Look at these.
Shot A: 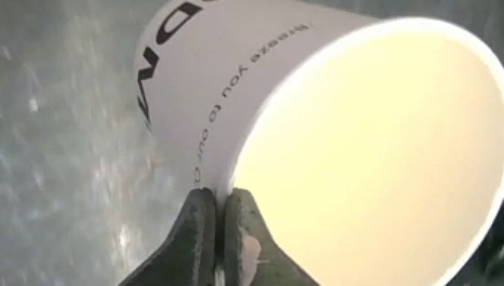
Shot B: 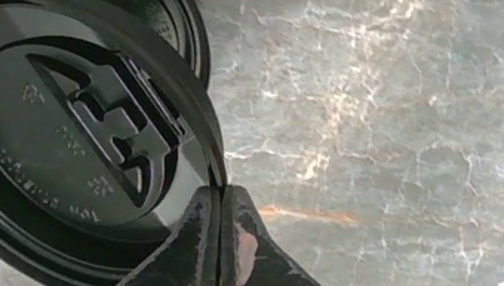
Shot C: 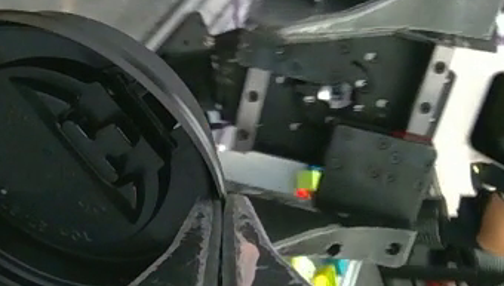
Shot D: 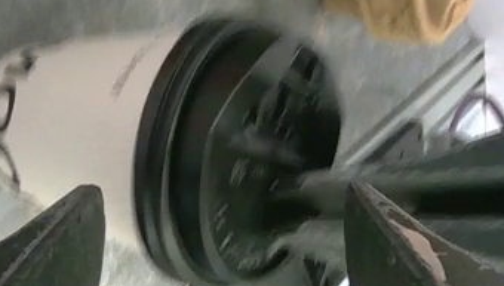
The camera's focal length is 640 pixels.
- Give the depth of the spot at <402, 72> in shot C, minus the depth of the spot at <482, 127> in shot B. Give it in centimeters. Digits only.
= 4.8
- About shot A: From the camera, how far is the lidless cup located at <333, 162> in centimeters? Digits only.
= 21.5
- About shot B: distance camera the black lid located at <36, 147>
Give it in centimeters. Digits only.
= 16.7
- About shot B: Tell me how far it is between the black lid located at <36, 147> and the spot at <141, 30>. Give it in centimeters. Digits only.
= 4.5
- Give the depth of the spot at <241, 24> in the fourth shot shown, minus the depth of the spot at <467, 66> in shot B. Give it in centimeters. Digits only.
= -4.7
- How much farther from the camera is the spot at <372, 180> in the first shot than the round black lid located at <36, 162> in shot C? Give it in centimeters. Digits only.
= 3.7
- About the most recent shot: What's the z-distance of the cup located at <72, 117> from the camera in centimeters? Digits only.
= 19.5
